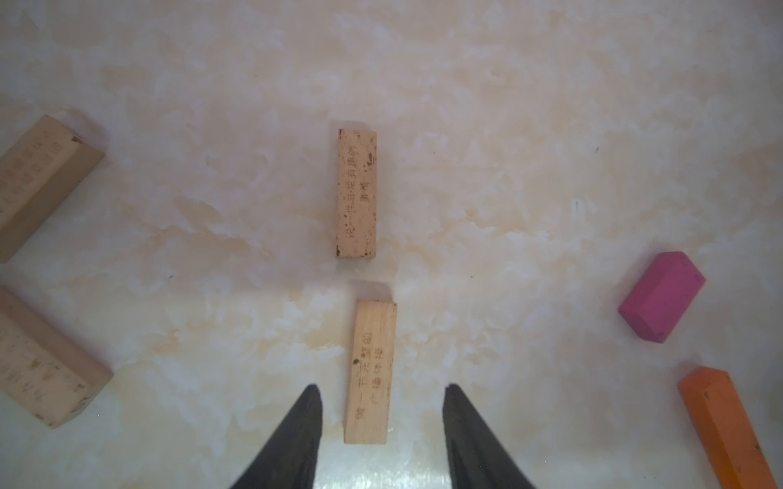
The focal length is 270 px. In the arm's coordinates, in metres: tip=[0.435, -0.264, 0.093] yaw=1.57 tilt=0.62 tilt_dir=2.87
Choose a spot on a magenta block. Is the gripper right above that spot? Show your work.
Magenta block: at (660, 295)
Going straight down, the gripper lands at: (361, 349)
Gap right in the picture: about 0.209 m
Gap up in the picture: about 0.028 m
Picture right, in the arm's axes = (cos(yaw), sin(yaw)) = (cos(1.57), sin(1.57)) = (0.001, 1.000)
Picture up, in the arm's axes = (-sin(yaw), cos(yaw)) = (-1.000, 0.001)
Move = gap right * picture right + gap up * picture up = 0.209 * (0.001, 1.000) + 0.028 * (-1.000, 0.001) = (-0.028, 0.209) m
Target = tip + move = (0.435, -0.264) + (-0.028, 0.209) = (0.407, -0.055) m
Length of the move = sqrt((-0.028)^2 + 0.209^2) = 0.211 m
Lined up (within 0.02 m)? 0.211 >= 0.02, so no
